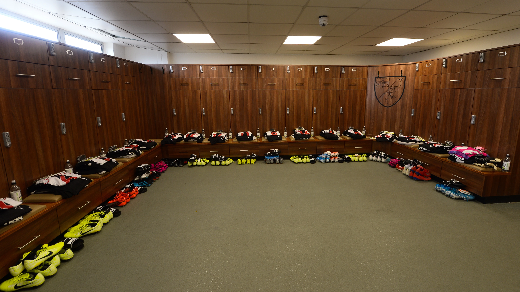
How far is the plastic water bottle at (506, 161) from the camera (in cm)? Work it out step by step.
Edges: (507, 153), (505, 171)
True size ≈ 27.0 cm
Size in pixels = √((507 - 505)² + (171 - 153)²) = 18 px
Focal length ≈ 230 px
Distance = focal length · true size / size in pixels = 230 · 27.0 / 18 = 345.0 cm
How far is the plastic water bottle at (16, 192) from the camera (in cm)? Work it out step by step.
Edges: (13, 180), (17, 201)
True size ≈ 22.5 cm
Size in pixels = √((17 - 13)² + (201 - 180)²) = 21 px
Distance = focal length · true size / size in pixels = 230 · 22.5 / 21 = 246.4 cm
